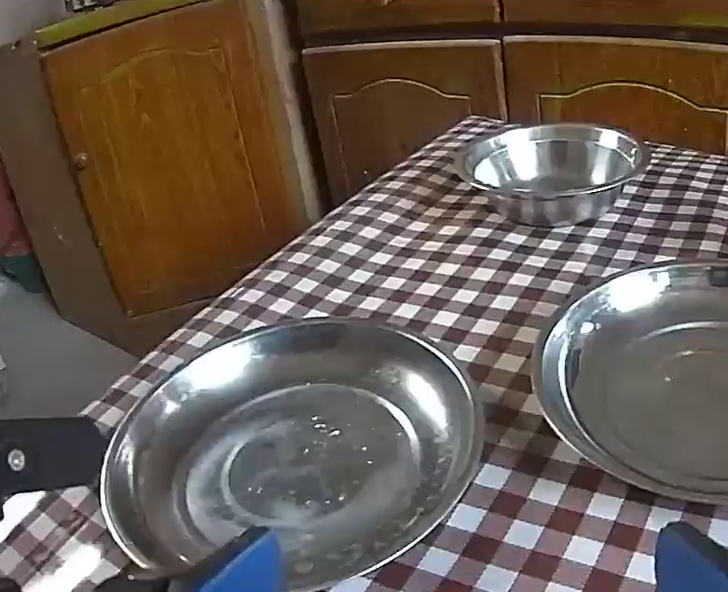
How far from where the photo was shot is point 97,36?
1.053 metres

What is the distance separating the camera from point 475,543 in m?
0.310

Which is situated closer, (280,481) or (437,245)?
(280,481)

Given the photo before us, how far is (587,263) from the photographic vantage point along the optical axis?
0.498 m

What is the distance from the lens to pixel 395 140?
1.089 metres

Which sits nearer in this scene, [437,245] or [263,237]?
[437,245]

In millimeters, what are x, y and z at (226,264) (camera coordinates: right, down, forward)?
(-257, -61, 1281)

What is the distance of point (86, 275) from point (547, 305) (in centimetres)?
113.5

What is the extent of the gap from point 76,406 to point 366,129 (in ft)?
2.513

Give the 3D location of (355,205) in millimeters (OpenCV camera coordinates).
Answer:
(-9, -84, 647)

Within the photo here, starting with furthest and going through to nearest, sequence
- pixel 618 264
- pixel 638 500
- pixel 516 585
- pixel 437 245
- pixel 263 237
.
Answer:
1. pixel 263 237
2. pixel 437 245
3. pixel 618 264
4. pixel 638 500
5. pixel 516 585

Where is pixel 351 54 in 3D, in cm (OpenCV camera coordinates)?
(-2.7, -38.3, 105.7)

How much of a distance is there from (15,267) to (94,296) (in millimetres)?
569

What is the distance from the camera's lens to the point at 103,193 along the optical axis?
3.885 ft

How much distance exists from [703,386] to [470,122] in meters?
0.537

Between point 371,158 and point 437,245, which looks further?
point 371,158

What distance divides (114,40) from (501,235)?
82.8 centimetres

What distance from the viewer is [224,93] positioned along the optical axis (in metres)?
1.131

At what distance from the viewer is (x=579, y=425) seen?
0.344 metres

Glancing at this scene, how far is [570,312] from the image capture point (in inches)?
16.11

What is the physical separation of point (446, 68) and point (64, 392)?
0.971 m

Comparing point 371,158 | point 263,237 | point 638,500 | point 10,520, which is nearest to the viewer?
point 638,500

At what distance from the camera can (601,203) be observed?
0.536m
